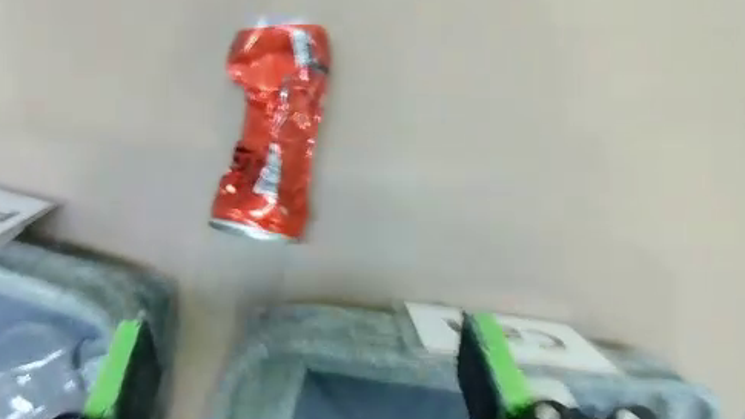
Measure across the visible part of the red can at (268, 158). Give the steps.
True size ≈ 11.5 cm
Edges: (260, 239), (282, 25)
Size in the image = √((282 − 260)² + (239 − 25)²) = 215 px
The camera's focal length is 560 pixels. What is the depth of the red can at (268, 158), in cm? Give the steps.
Distance from the camera = focal length × true size / size in the image = 560 × 11.5 / 215 = 30.0 cm
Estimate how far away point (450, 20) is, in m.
0.338
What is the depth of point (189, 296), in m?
0.328
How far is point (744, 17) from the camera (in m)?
0.332
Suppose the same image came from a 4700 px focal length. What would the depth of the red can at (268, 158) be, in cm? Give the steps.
Distance from the camera = focal length × true size / size in the image = 4700 × 11.5 / 215 = 251.4 cm
